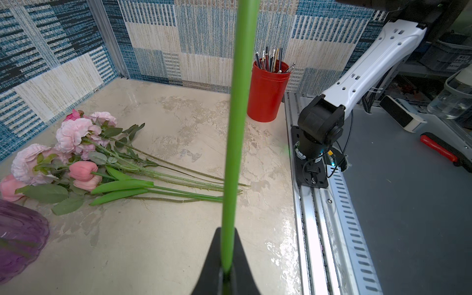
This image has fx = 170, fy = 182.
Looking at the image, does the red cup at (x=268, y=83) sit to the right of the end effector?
Yep.
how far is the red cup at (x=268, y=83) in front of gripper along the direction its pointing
16.5in.
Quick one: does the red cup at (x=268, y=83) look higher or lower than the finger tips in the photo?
Higher.
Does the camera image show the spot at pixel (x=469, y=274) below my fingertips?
Yep.
